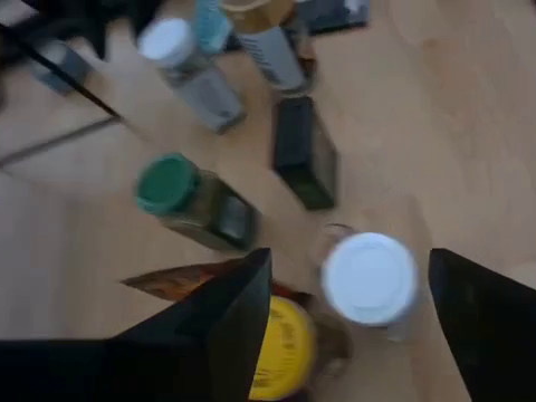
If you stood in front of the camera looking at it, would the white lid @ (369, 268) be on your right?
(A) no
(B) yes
A
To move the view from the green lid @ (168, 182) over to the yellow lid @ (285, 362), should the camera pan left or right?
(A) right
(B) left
A
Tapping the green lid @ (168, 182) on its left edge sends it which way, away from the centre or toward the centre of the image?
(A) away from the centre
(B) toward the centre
B
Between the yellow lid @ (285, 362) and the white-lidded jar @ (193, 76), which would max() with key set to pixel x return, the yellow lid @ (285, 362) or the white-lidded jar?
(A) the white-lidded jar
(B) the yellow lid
B
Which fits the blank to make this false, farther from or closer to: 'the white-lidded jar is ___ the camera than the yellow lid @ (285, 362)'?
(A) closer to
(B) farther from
A
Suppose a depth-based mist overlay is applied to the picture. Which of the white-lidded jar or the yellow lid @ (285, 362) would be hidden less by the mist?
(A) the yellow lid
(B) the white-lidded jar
A
